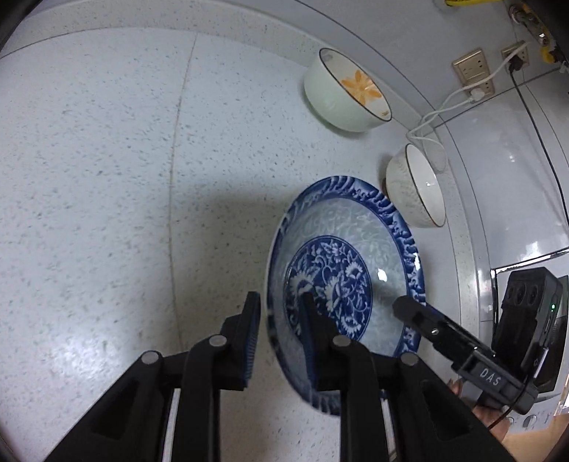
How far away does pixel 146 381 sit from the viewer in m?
0.05

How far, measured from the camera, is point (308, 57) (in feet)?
0.83

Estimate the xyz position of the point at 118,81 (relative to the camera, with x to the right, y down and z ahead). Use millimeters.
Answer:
(-139, -128, 120)

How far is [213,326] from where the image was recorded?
12.3cm

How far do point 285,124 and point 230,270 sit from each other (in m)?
0.15

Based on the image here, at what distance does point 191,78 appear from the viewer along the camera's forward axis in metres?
0.16

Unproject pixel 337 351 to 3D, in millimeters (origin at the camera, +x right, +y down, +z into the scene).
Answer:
(19, 42, 69)

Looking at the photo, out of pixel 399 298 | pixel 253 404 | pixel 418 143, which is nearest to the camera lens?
pixel 253 404

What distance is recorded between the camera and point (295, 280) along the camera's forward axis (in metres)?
0.15

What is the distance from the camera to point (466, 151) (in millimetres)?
383

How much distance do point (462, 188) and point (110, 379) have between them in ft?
2.10

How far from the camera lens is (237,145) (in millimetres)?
167

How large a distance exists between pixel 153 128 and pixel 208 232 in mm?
89

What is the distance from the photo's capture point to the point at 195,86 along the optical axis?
0.16 meters

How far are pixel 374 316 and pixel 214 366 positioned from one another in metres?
0.17

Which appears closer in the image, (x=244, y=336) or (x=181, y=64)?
(x=244, y=336)

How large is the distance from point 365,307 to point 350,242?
61mm

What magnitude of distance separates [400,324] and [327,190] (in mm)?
139

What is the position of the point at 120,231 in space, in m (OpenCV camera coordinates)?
(-0.095, -0.001, 0.107)

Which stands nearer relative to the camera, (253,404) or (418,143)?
(253,404)

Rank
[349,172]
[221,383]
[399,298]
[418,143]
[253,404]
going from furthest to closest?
[418,143], [349,172], [399,298], [253,404], [221,383]

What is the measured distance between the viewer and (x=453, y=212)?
42.0 centimetres

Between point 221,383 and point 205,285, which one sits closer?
point 221,383
